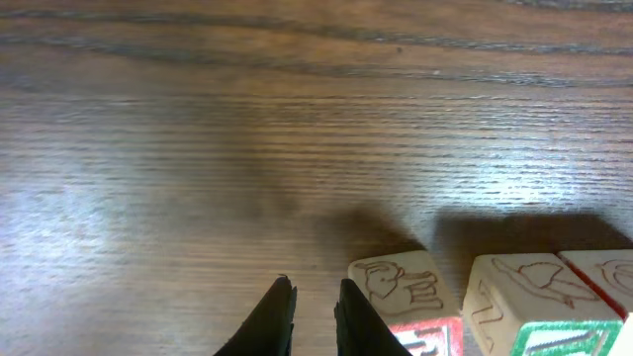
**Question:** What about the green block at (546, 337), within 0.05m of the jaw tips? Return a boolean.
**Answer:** false

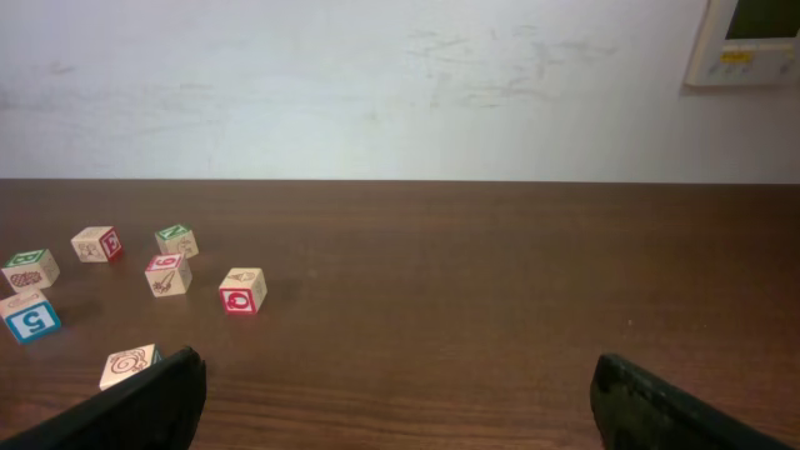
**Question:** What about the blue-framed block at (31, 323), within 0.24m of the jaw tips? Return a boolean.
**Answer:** false

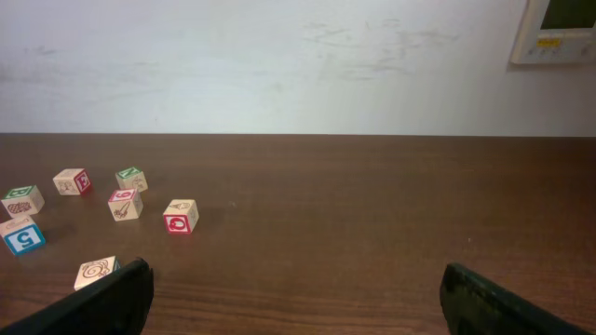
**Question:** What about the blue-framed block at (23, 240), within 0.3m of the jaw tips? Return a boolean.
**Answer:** false

